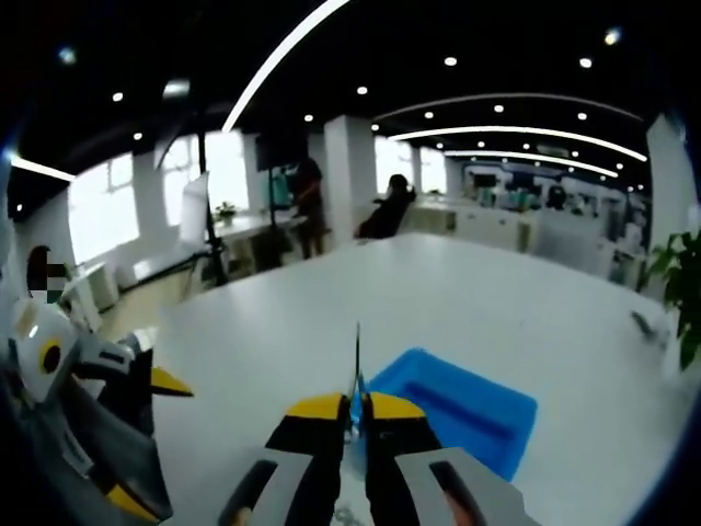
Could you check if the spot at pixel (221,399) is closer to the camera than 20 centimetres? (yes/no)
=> no
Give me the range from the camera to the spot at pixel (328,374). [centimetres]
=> 30 centimetres
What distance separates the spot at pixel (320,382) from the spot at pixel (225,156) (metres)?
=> 4.51 metres
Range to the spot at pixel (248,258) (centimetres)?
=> 268 centimetres
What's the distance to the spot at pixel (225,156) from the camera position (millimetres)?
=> 3335 millimetres
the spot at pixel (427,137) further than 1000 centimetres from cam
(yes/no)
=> no
